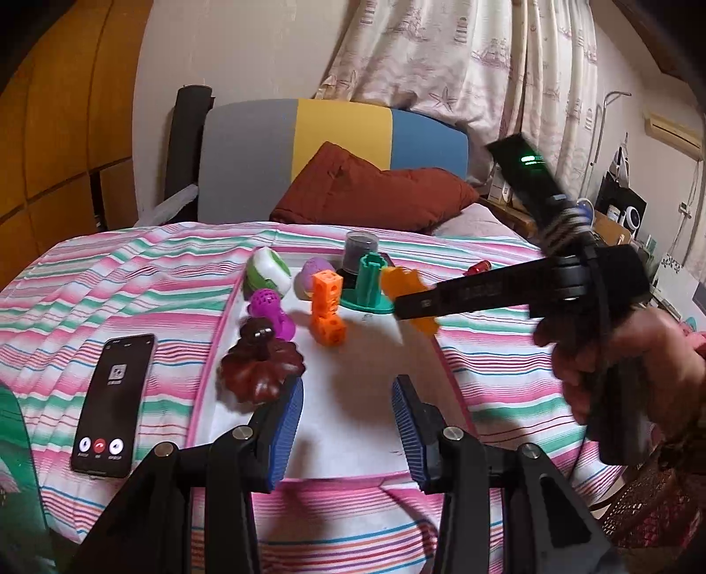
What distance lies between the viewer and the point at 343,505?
0.450 ft

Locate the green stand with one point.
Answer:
(368, 283)

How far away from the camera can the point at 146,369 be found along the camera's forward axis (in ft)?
0.626

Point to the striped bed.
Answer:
(110, 283)

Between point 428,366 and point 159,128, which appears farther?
point 159,128

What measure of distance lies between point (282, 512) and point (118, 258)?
0.458 m

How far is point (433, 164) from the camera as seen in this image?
957 mm

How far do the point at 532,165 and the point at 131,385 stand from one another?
325 millimetres

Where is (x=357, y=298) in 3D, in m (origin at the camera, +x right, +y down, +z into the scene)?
(0.011, -0.011, 0.298)

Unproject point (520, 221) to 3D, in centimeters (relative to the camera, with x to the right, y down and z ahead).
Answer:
(74.2, -37.0, 94.8)

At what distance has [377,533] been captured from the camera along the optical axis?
12.4cm

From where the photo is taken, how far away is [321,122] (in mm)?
834

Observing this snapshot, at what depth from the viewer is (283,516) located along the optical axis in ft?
0.411

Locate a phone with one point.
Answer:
(112,402)

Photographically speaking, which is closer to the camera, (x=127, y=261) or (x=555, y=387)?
(x=555, y=387)

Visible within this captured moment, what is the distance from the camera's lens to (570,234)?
9.4cm

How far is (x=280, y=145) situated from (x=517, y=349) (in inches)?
38.14

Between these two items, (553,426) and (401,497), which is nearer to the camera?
(401,497)

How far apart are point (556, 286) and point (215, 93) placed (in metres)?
1.357

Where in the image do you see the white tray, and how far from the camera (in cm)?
(353, 380), 22.1 cm

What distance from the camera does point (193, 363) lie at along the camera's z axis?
0.214 m
